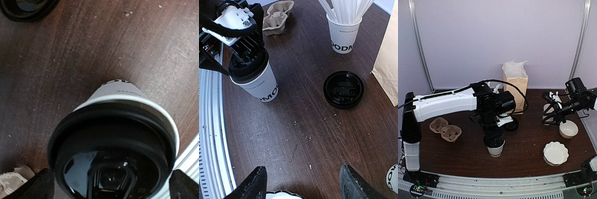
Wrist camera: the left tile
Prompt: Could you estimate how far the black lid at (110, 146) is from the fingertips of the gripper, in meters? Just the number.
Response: 0.035

